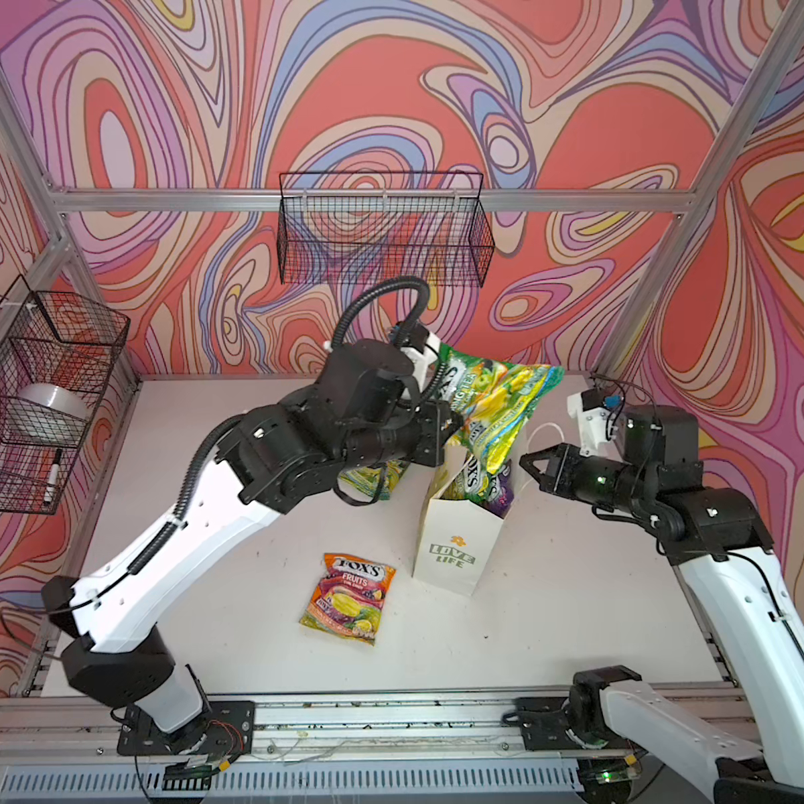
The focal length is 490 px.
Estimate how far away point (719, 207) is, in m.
0.90
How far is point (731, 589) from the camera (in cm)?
43.3
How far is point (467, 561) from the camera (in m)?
0.80
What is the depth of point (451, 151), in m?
0.89
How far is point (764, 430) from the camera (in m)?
0.78
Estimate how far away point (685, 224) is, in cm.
95.3
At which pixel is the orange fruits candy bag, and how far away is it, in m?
(348, 594), 0.848 m
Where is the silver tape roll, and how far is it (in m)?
(57, 396), 0.750 m
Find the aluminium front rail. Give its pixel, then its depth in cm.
(13, 729), 75.6 cm
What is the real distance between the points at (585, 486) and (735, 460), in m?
0.45
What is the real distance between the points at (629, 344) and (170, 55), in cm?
110.6
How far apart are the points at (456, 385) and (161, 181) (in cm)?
71.2
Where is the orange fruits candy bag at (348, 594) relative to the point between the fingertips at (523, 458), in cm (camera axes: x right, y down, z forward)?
-25.3, 24.4, 13.4
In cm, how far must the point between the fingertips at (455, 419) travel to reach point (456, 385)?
4.4
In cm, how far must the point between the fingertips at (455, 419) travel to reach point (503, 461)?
9.0
